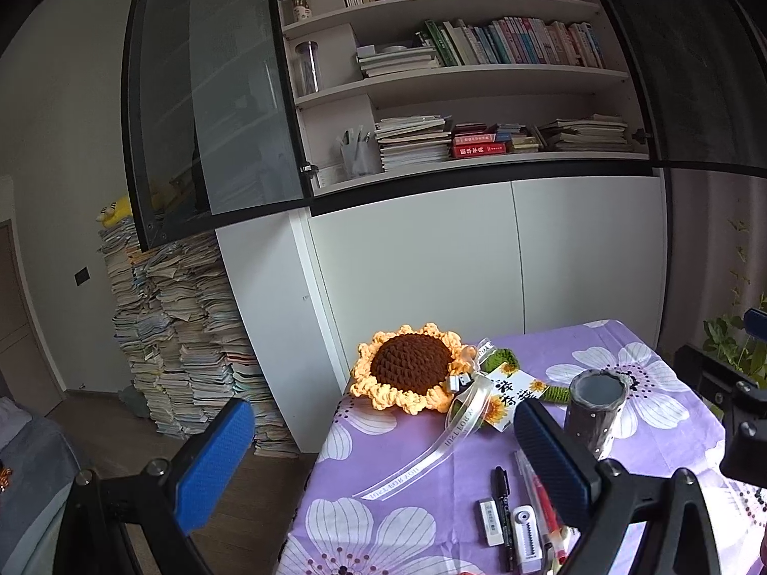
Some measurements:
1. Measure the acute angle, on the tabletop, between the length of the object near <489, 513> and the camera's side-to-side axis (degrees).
87°.
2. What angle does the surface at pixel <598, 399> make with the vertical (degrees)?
81°.
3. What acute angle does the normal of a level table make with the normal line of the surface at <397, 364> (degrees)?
36°.
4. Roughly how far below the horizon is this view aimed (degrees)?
16°.
